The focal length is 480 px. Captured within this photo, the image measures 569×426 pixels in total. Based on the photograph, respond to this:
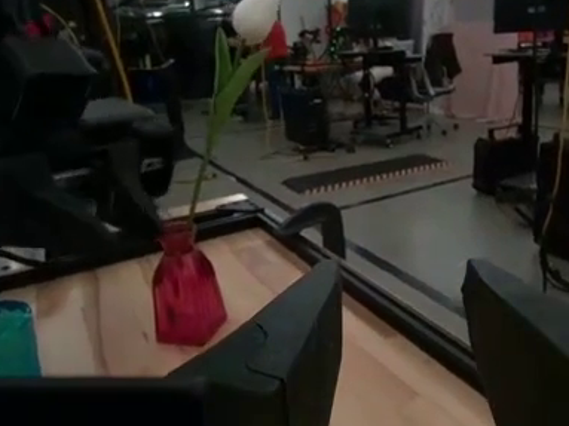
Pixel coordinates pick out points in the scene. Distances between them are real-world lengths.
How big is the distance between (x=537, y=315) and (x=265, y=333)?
42 millimetres

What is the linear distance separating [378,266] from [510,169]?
4.408 ft

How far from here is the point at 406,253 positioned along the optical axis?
2.47 m

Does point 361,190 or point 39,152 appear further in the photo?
point 361,190

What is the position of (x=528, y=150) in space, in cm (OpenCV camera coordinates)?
(163.2, -41.8, 301.6)

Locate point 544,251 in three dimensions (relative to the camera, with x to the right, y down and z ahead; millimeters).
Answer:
(1244, 189, 2155)

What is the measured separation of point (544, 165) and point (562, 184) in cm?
13.2

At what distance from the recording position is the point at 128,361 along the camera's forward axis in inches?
18.52

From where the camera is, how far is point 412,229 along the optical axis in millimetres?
2738

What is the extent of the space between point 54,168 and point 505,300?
1.063 ft

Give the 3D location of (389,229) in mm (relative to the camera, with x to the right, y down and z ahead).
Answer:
(621, 96, 2775)

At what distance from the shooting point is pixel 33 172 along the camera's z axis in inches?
12.00

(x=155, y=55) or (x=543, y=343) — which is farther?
(x=155, y=55)

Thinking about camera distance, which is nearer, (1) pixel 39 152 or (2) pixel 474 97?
(1) pixel 39 152

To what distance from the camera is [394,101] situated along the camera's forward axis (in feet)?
16.22

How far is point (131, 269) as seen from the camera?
65.9cm

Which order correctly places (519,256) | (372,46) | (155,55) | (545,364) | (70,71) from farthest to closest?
(155,55) > (372,46) > (519,256) > (70,71) > (545,364)

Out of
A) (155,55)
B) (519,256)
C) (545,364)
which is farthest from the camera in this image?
(155,55)

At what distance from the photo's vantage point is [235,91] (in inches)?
16.27

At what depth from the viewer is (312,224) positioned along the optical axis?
676 millimetres

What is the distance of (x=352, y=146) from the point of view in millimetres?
4644

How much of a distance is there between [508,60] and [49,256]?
2.76m

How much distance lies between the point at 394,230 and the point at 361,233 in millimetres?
190
